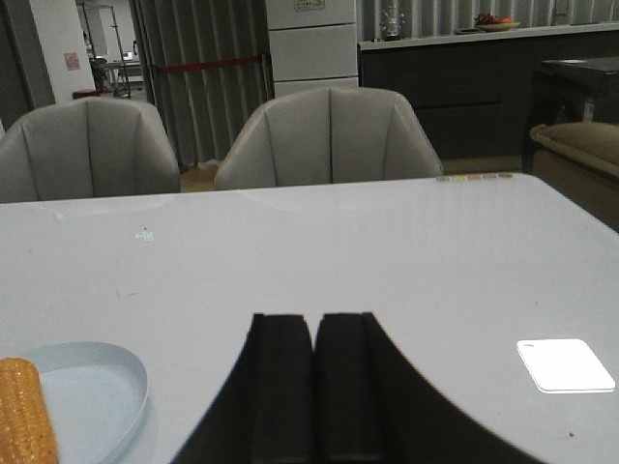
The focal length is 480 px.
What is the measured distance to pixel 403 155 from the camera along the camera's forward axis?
39.81 inches

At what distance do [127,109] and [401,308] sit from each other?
37.64 inches

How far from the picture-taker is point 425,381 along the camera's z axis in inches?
3.48

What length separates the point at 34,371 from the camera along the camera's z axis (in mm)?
410

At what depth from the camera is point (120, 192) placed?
121.9 centimetres

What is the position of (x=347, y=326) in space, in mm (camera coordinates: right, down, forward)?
(9, 24, 109)

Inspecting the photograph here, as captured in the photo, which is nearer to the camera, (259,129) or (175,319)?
(175,319)

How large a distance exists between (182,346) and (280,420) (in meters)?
0.411

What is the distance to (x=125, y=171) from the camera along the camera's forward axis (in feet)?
3.957

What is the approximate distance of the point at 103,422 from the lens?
0.379m

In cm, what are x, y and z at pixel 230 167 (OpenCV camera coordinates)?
(-16.3, -11.5, 102.5)

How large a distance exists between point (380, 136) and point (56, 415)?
82.8cm

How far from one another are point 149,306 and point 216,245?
0.558 ft

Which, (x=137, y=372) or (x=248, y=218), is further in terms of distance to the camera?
(x=248, y=218)

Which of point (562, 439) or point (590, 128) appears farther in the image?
point (590, 128)

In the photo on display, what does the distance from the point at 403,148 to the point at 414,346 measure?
2.102 feet

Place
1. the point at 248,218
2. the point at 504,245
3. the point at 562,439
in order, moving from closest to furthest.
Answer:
the point at 562,439 < the point at 504,245 < the point at 248,218

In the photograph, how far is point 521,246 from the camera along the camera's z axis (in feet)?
2.019

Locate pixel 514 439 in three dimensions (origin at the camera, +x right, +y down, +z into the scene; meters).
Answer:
(0.145, 0.153, 0.336)

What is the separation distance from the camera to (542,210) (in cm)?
72.6

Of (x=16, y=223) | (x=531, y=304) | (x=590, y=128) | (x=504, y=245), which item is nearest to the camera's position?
(x=531, y=304)

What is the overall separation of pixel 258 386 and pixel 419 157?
938mm

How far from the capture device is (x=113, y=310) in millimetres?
541
